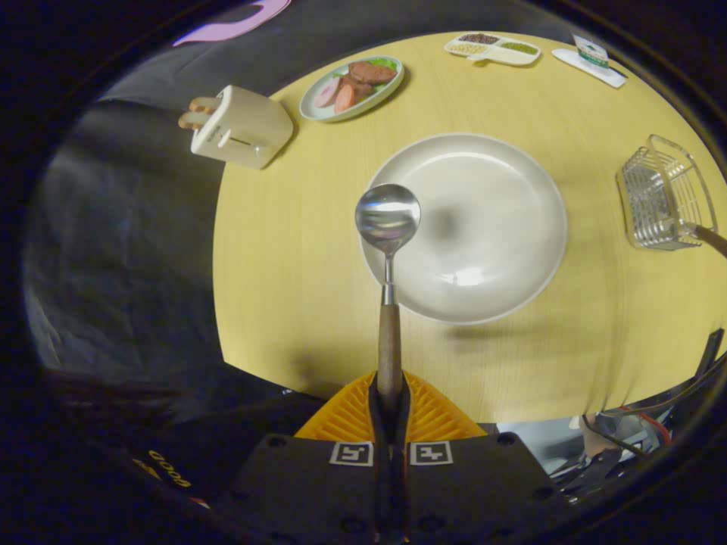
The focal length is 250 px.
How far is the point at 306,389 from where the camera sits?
335mm

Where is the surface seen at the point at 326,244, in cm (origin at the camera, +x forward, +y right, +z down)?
(32.4, -5.0, -4.2)

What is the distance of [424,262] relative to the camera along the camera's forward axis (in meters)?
0.250

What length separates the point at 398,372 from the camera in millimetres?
118

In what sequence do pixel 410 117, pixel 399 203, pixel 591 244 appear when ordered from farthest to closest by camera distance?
pixel 410 117
pixel 591 244
pixel 399 203

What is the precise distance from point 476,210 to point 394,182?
98 mm

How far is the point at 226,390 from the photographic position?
0.626 m

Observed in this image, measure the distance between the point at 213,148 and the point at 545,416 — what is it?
0.657 metres

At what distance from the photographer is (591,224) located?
16.7 centimetres

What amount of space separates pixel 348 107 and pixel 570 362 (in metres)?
0.483

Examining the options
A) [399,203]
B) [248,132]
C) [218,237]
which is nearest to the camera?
[399,203]

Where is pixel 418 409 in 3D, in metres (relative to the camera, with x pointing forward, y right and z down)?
(0.093, 0.023, 0.071)

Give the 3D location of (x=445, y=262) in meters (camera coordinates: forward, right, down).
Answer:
(0.239, 0.082, -0.012)

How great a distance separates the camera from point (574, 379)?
0.162m

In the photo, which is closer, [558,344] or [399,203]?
[399,203]

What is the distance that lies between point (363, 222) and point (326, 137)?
0.984 ft

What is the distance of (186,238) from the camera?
650 mm

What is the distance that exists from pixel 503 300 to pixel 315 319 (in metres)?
0.235

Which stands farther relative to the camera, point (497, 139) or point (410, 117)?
point (410, 117)

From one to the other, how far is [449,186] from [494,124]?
12.4 cm

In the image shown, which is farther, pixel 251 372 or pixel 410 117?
pixel 251 372

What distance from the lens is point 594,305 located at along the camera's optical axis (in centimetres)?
16.2

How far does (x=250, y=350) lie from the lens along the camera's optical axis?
41.3cm
